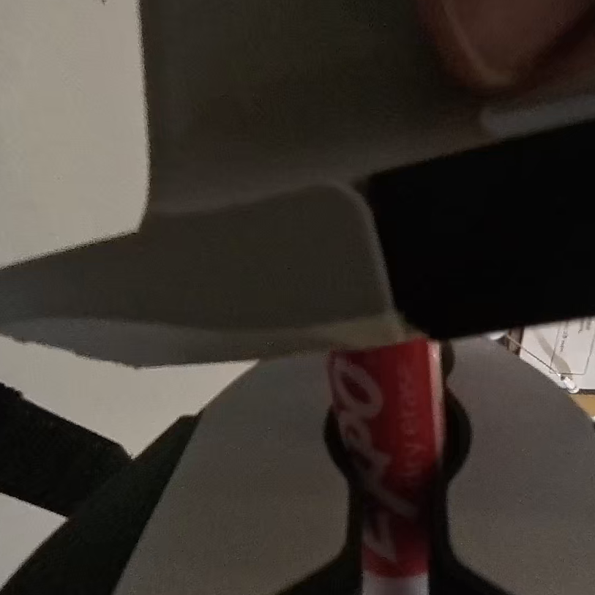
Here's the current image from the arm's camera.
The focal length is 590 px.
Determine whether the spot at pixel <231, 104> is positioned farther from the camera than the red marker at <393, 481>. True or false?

false

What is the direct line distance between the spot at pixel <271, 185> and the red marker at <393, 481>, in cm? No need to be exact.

5 cm

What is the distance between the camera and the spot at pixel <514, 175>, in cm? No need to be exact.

5 cm

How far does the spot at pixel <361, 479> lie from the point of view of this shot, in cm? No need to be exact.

9 cm

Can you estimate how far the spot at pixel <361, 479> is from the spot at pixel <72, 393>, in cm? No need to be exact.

14 cm

